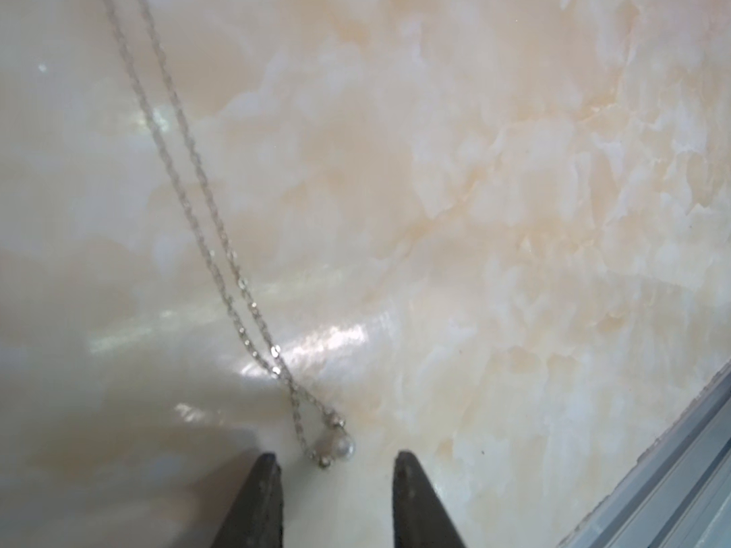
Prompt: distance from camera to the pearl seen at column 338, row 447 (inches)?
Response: Approx. 4.4 inches

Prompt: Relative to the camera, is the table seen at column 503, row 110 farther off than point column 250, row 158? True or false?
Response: True

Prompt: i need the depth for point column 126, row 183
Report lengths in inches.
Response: Approx. 3.0 inches

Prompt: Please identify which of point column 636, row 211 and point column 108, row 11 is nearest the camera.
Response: Point column 108, row 11

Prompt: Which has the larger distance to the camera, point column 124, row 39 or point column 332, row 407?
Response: Point column 332, row 407

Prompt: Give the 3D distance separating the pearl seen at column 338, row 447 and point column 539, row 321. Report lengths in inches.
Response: Approx. 3.3 inches

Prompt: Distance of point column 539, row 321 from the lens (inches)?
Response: Approx. 6.3 inches

